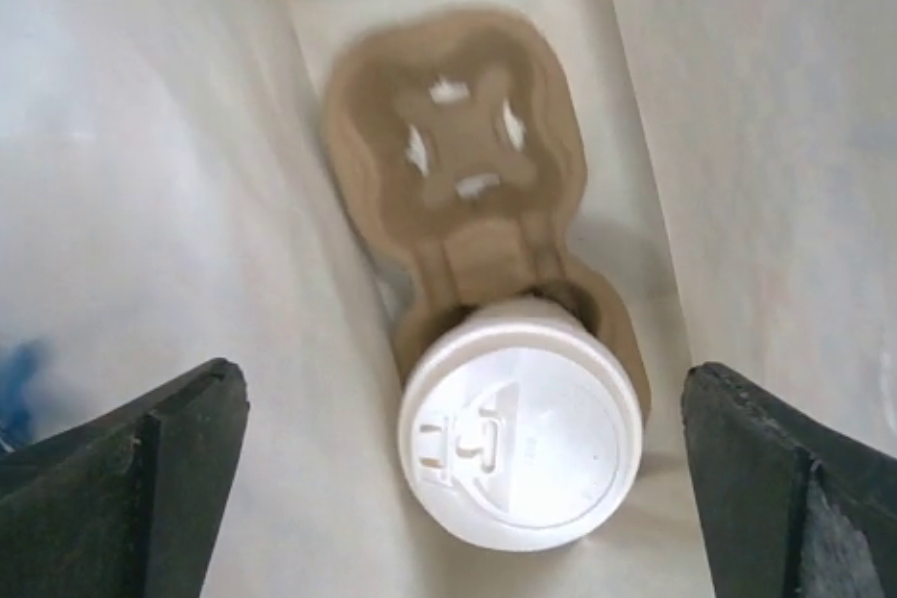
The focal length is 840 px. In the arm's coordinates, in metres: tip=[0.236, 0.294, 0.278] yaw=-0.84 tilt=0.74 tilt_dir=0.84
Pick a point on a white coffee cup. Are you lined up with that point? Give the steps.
White coffee cup: at (521, 414)
Where the gripper would land if lowered vertically: (528, 248)
Error right in the picture ≈ 0.002 m
Error up in the picture ≈ -0.050 m
Picture right, in the arm's axes = (cos(yaw), sin(yaw)) = (cos(-0.84), sin(-0.84)) = (0.667, -0.745)
Picture up, in the arm's axes = (-sin(yaw), cos(yaw)) = (0.745, 0.667)
Move = error right · picture right + error up · picture up = 0.002 · (0.667, -0.745) + (-0.050) · (0.745, 0.667) = (-0.036, -0.035) m
New position = tip + move = (0.236, 0.294) + (-0.036, -0.035) = (0.200, 0.259) m
Length of the move = √((-0.036)² + (-0.035)²) = 0.050 m
Lined up (within 0.02 m)? 0.050 ≥ 0.02, so no
